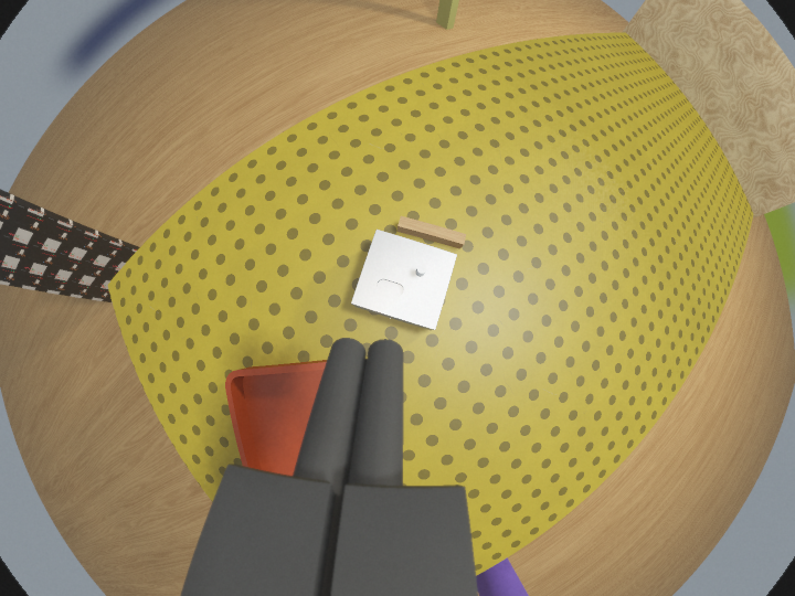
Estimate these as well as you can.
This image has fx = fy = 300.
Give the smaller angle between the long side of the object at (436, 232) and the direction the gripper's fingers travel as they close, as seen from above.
approximately 13°
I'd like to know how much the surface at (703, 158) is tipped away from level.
approximately 0°
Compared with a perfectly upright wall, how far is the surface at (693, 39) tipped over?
approximately 0°
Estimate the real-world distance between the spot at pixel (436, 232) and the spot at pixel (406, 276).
approximately 2.7 inches
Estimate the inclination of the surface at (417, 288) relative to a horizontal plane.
approximately 0°
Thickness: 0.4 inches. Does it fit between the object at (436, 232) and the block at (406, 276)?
yes
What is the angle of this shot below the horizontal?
approximately 83°
